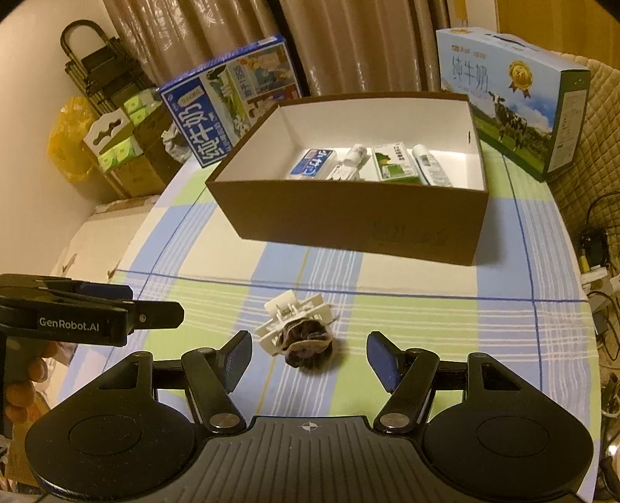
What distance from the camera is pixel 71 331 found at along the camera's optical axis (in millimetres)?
104

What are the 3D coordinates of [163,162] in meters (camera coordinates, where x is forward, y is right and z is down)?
(1.154, -0.674, -0.489)

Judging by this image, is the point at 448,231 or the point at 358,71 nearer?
the point at 448,231

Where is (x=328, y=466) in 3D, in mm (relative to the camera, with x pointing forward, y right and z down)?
(45, 4, 37)

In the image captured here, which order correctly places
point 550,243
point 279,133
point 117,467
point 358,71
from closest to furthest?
point 117,467 < point 550,243 < point 279,133 < point 358,71

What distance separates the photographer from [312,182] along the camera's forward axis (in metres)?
0.297

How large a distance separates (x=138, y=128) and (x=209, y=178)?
3.327ft

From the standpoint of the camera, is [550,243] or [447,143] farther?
[447,143]

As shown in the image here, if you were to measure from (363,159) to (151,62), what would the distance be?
187.2 centimetres

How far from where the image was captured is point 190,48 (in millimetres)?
1230

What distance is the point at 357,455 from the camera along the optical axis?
4.7cm

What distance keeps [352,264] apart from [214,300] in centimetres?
20.0

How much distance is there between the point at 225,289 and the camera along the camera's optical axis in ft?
1.321

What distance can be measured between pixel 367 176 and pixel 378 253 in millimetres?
165

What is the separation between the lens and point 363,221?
32.3 cm

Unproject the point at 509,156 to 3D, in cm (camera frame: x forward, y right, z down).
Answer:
(39.6, 35.5, -19.8)

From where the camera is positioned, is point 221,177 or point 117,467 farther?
point 221,177

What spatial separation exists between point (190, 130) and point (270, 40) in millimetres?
263

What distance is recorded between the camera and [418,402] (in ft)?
0.209

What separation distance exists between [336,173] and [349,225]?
0.470ft

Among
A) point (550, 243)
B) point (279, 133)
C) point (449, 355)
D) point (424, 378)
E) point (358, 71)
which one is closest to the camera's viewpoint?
point (424, 378)

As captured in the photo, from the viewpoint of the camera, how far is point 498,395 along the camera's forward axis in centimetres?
5.9

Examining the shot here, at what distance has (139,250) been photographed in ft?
1.726
